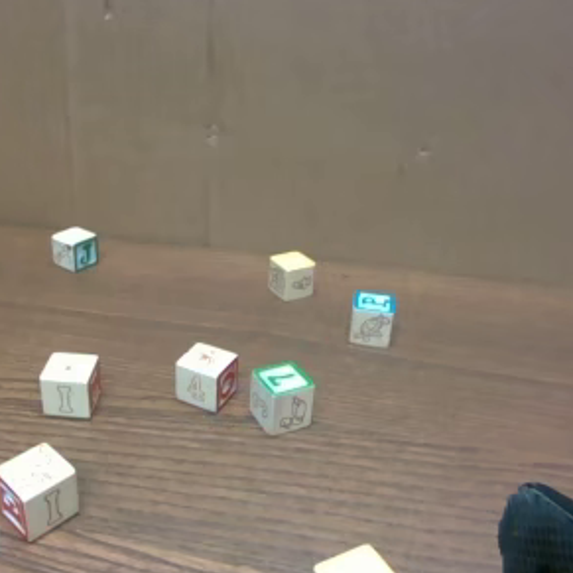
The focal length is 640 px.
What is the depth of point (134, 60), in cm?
59.0
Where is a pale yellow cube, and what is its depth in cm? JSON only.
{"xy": [292, 268], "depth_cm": 53.0}
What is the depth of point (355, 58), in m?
0.54
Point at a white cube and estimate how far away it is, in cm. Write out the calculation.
Pixel: (38, 495)
Opposite edges: (3, 511), (71, 468)
Span in the image = sqrt((71 - 3)**2 + (511 - 468)**2) = 80 px
Physical span ~ 4.0 cm
Distance = focal length * physical span / span in the image = 640 * 4.0 / 80 = 32.0 cm
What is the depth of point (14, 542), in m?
0.32
